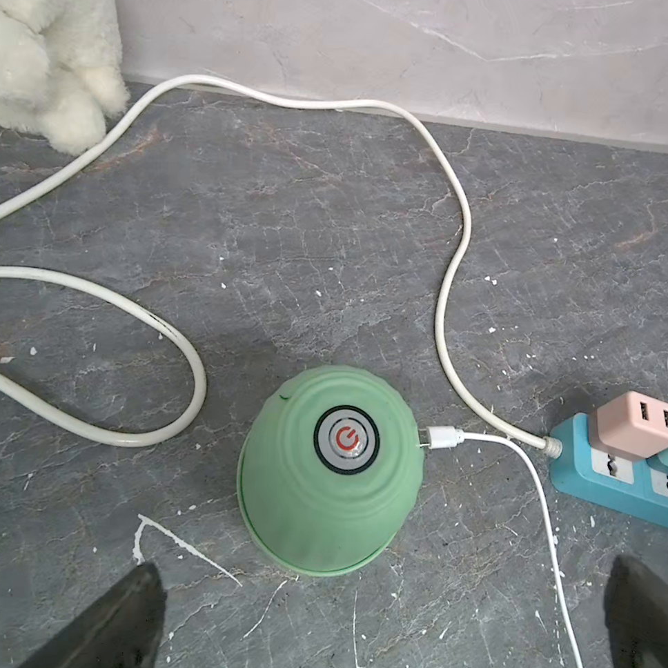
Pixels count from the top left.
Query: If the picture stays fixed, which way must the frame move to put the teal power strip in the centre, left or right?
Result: right
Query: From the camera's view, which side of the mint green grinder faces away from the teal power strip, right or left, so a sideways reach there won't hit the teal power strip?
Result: left
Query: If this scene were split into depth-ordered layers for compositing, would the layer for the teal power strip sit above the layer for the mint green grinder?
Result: no
